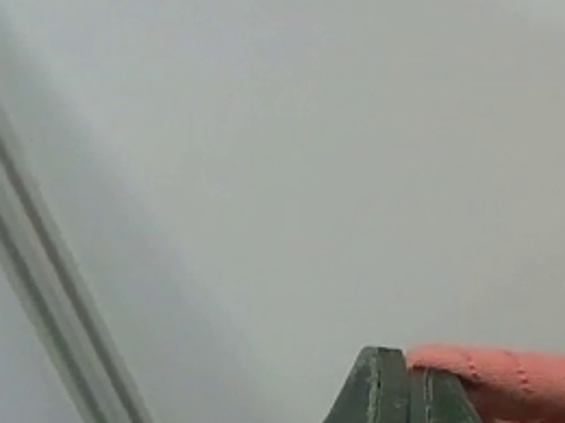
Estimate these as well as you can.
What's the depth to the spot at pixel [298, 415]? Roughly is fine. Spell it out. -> Fifty-six centimetres
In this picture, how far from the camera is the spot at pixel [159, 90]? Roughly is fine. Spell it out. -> Fifty-one centimetres
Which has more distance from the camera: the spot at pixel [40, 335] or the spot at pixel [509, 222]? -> The spot at pixel [40, 335]
